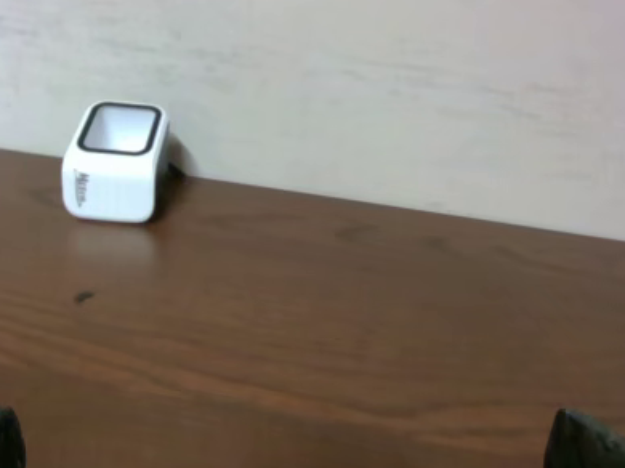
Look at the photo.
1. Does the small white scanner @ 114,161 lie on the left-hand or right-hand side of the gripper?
Left.
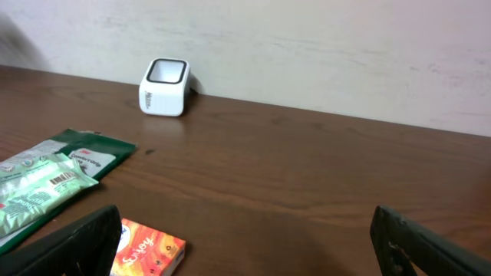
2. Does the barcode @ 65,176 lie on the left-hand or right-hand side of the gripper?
Left.
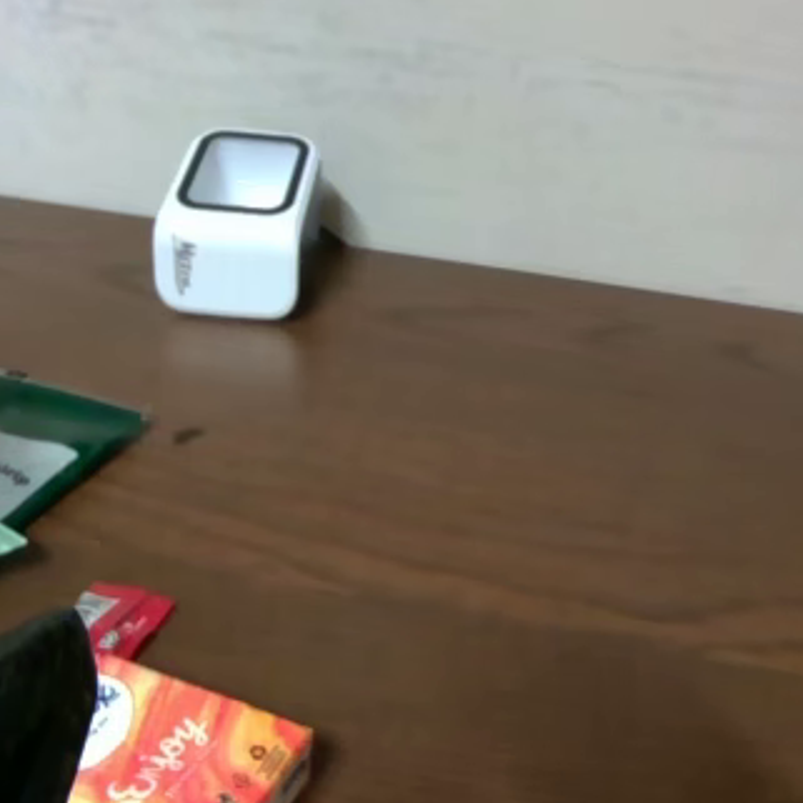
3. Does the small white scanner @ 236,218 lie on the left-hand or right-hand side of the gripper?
Left.
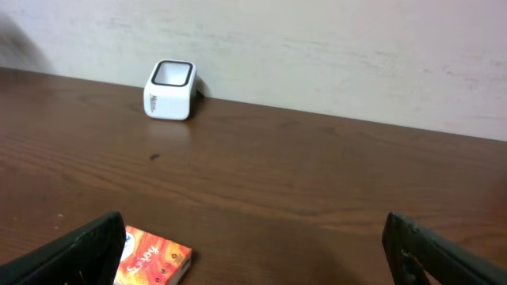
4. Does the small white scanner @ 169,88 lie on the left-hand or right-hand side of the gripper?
Left.
